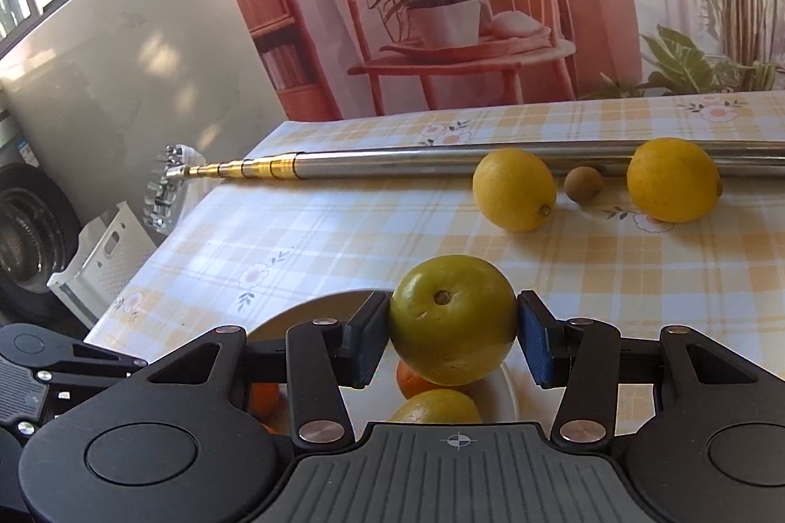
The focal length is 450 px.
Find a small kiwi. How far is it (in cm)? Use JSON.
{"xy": [583, 185], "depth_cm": 31.2}
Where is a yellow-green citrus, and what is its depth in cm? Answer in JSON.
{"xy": [454, 316], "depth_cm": 12.8}
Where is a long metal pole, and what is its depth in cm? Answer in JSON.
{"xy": [424, 164], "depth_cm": 39.0}
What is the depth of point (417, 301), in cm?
13.3
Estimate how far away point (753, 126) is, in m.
0.337
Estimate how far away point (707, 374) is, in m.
0.073
